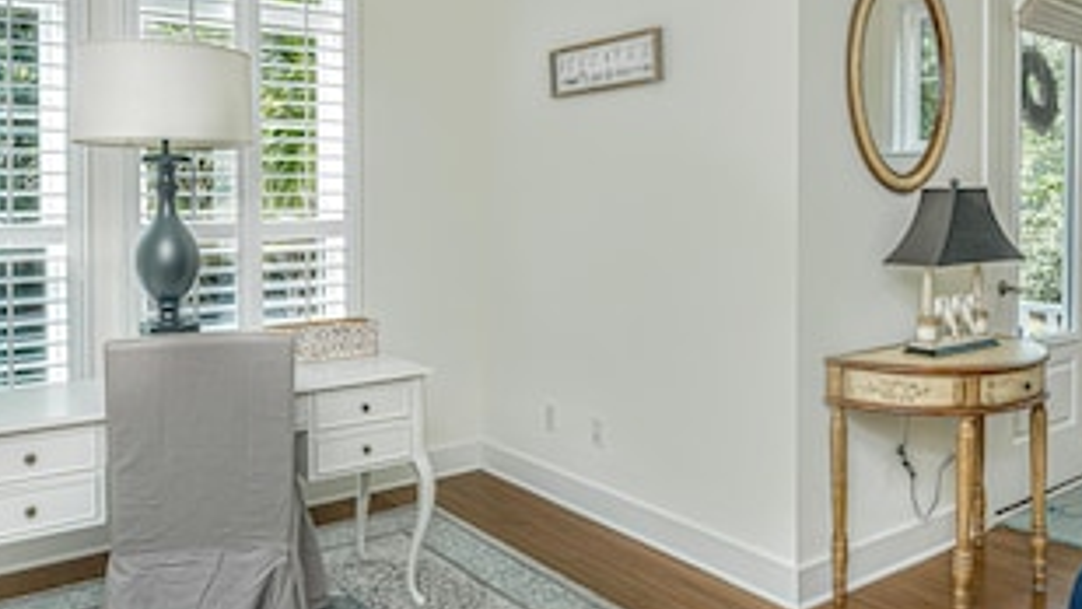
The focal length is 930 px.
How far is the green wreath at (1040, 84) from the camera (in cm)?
384.2
